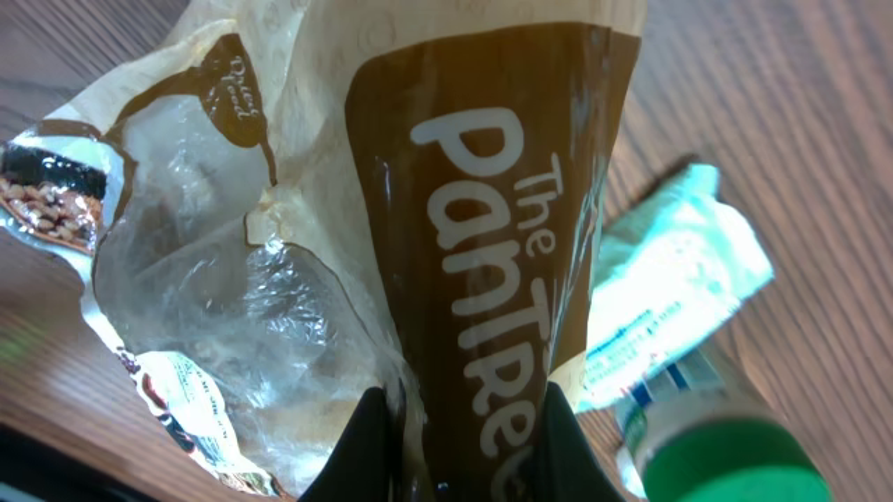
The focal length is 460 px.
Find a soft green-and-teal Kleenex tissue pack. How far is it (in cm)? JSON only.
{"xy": [684, 265], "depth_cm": 18.9}
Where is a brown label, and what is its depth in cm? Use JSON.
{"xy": [482, 131], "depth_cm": 5.9}
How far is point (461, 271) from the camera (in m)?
0.06
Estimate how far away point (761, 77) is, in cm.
17.5
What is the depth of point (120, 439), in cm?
27.0
